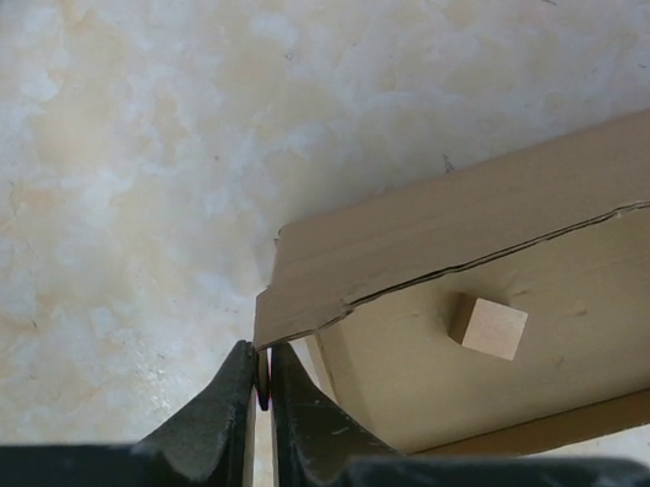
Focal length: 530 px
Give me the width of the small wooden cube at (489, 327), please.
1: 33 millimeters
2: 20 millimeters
1: 33 millimeters
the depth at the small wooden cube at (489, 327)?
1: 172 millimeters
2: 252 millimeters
2: 252 millimeters
